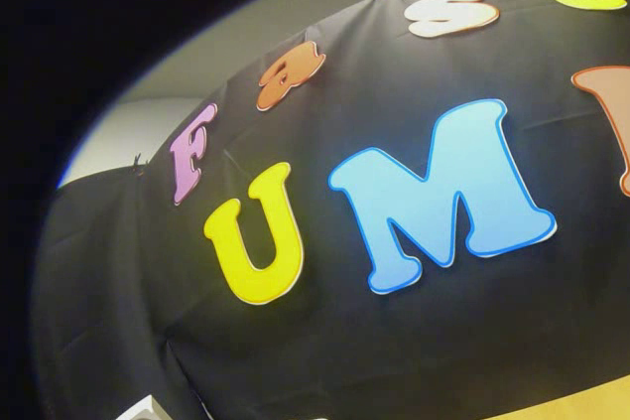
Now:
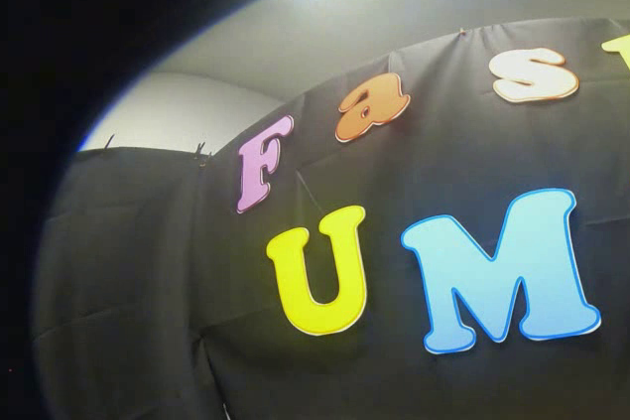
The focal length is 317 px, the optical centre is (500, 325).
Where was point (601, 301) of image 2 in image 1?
[553, 204]
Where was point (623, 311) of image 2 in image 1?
[580, 215]
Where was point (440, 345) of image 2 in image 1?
[385, 283]
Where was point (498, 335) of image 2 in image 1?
[445, 259]
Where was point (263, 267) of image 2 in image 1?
[203, 249]
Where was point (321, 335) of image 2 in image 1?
[268, 302]
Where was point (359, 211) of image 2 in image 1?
[284, 167]
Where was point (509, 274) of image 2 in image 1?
[445, 191]
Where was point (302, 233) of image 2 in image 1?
[233, 204]
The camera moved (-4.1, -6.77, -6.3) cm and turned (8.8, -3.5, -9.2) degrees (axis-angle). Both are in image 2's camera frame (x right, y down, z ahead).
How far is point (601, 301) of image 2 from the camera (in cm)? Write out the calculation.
Same point in image 1: (553, 204)
Lens distortion: too large to triangulate
Depth by eye ≈ 53.2 cm
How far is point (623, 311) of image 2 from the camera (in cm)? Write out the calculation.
Same point in image 1: (580, 215)
Lens distortion: too large to triangulate
Depth by eye ≈ 52.9 cm
